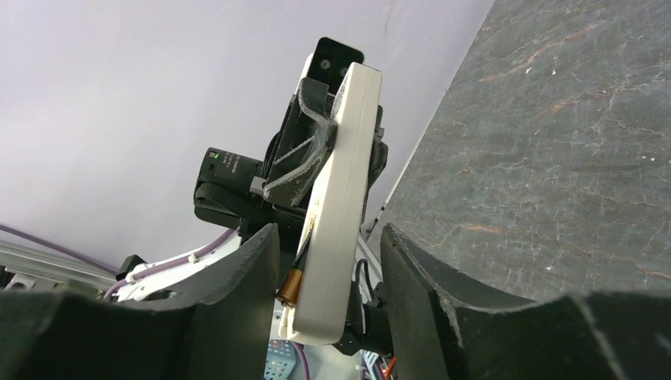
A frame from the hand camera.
the surface at (54,262) z-depth - 65.5cm
the surface at (640,262) depth - 28.0cm
the surface at (49,96) camera depth - 58.2cm
